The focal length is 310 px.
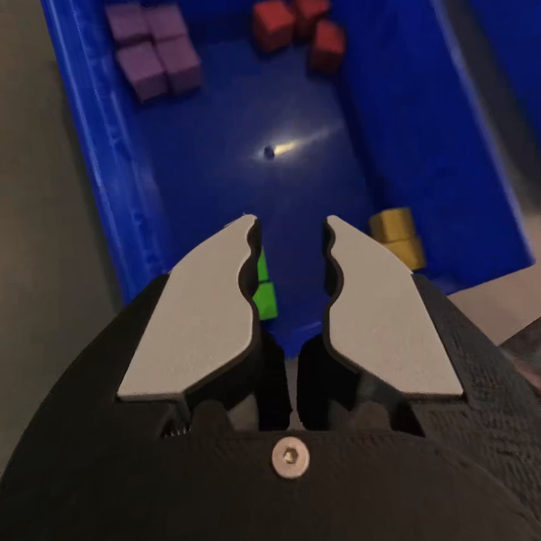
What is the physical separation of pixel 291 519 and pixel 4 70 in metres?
0.328

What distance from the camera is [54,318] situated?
9.14 inches

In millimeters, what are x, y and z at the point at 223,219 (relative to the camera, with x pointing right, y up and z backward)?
(-36, 42, -248)

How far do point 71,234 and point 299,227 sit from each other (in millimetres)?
169

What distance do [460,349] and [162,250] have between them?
0.177 m

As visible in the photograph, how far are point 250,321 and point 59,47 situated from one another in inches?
6.22

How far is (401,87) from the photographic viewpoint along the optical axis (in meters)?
0.211

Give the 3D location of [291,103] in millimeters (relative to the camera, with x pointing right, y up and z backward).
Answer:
(19, 146, -258)

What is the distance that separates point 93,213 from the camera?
0.779 feet

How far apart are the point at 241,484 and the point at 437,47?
0.784 feet

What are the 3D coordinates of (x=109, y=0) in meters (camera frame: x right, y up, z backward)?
(-0.118, 0.200, -0.221)

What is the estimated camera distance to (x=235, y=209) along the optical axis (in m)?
0.249

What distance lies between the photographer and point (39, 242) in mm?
232

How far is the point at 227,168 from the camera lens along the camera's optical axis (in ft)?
0.817

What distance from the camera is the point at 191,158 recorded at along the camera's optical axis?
246 mm

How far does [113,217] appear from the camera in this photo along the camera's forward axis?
0.144 meters

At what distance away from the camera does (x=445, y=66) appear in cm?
17.5
